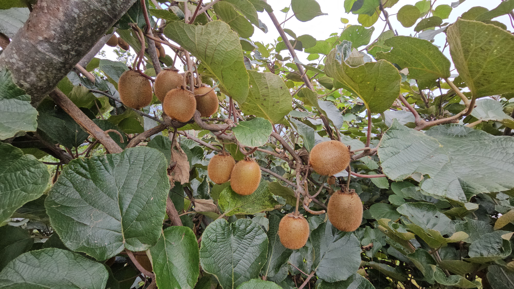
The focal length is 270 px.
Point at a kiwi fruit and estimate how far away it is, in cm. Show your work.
Pixel: (329, 157)
Opposite edges: (309, 162), (349, 153)
Size in the image = √((349 − 309)² + (162 − 153)²) = 41 px
Real size ≈ 5.7 cm
Depth = focal length × real size ÷ size in the image = 270 × 5.7 ÷ 41 = 37.5 cm
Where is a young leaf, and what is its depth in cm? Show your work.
Pixel: (110, 202)
Opposite edges: (54, 228), (167, 176)
Size in the image = √((167 − 54)² + (228 − 176)²) = 124 px
Real size ≈ 13.8 cm
Depth = focal length × real size ÷ size in the image = 270 × 13.8 ÷ 124 = 30.0 cm
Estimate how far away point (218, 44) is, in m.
0.314
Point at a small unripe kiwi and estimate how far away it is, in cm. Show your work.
Pixel: (345, 210)
Opposite edges: (341, 190), (349, 231)
Size in the image = √((349 − 341)² + (231 − 190)²) = 42 px
Real size ≈ 6.3 cm
Depth = focal length × real size ÷ size in the image = 270 × 6.3 ÷ 42 = 40.5 cm
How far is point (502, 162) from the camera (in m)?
0.268
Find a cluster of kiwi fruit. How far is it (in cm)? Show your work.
Pixel: (235, 173)
Opposite edges: (209, 163), (260, 182)
Size in the image = √((260 − 209)² + (182 − 163)²) = 54 px
Real size ≈ 8.4 cm
Depth = focal length × real size ÷ size in the image = 270 × 8.4 ÷ 54 = 42.0 cm
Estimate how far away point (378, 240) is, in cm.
55.6
